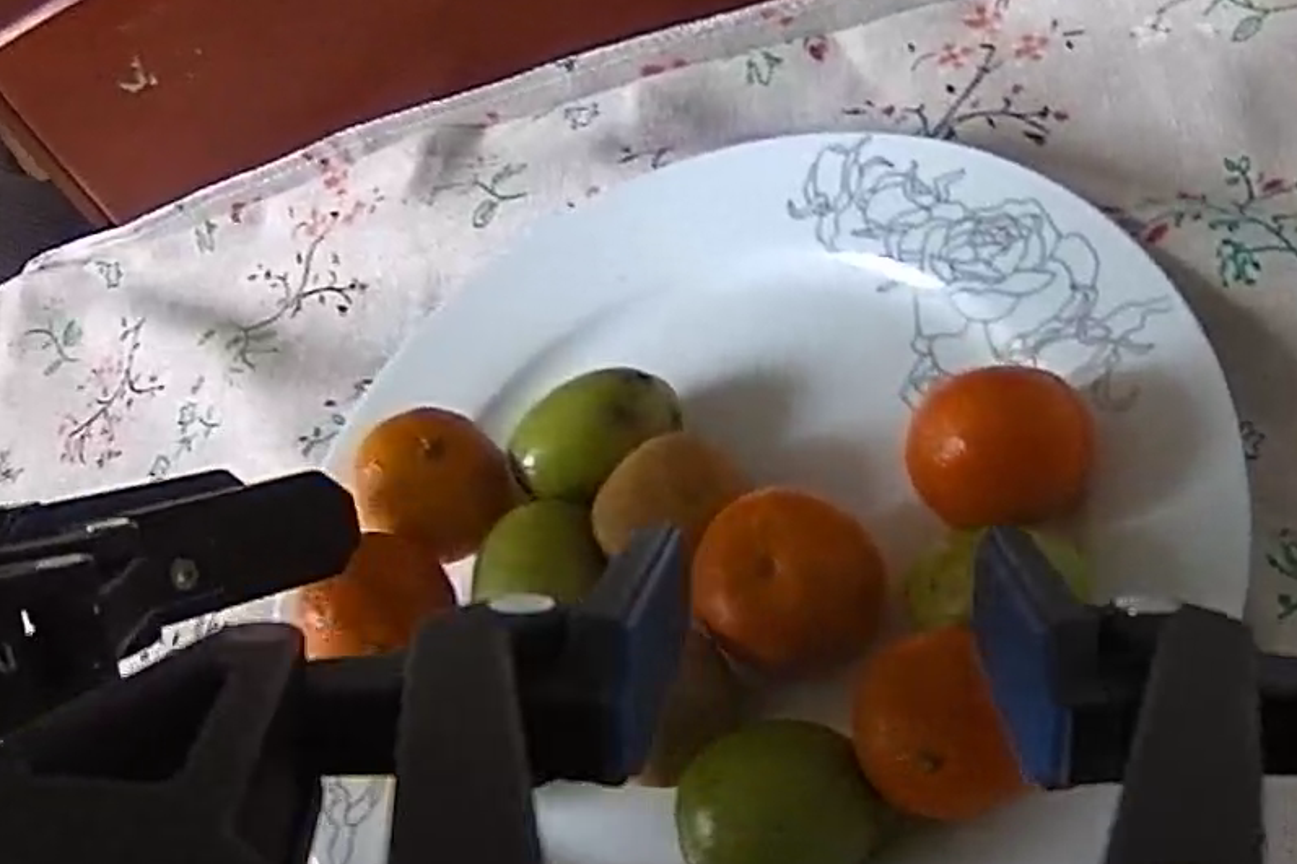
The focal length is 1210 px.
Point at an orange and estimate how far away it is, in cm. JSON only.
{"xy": [790, 576], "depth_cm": 19.8}
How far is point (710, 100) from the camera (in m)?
0.33
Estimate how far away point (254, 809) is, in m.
0.07
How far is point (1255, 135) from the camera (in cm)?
26.1
